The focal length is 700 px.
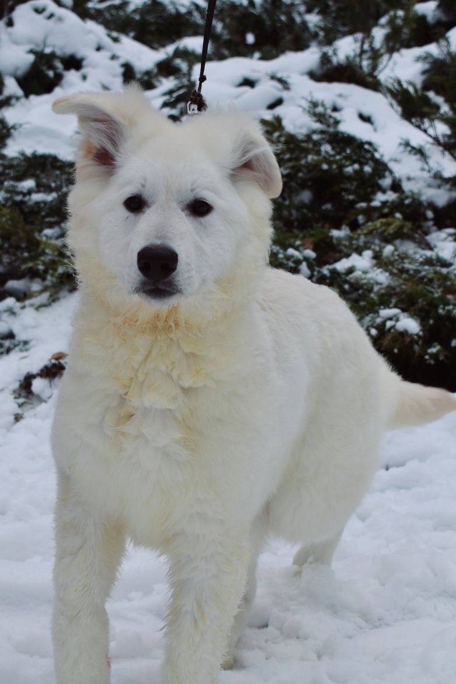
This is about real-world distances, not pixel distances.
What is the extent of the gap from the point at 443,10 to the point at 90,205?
12131 millimetres

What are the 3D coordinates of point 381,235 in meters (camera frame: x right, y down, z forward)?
(1.67, -1.16, 7.57)

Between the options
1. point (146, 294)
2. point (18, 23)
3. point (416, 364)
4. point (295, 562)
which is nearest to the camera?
point (146, 294)

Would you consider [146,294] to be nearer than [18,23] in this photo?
Yes

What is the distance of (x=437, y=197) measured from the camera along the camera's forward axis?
26.3 ft

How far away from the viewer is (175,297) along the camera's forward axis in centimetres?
234

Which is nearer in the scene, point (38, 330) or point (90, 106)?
point (90, 106)

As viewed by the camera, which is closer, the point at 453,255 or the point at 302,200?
the point at 453,255

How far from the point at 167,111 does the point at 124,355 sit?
7013 mm

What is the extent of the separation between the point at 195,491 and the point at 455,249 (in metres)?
5.38

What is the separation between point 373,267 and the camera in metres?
6.77

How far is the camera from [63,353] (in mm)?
6004

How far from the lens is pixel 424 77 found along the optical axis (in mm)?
10734

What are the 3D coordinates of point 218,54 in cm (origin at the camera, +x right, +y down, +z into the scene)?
(-19, -553, 1341)

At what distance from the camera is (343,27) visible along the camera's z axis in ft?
45.0

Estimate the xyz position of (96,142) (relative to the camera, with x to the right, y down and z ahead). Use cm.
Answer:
(-49, -74, 258)

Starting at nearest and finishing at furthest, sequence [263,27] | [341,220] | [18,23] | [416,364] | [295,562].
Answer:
[295,562] < [416,364] < [341,220] < [18,23] < [263,27]

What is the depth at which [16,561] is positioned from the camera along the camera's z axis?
12.3 feet

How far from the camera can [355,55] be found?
1095cm

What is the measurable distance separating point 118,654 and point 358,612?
1.22 metres

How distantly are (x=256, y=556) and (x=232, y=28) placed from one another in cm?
1266

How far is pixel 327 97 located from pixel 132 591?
8.15 metres

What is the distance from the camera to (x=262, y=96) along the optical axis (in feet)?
31.5
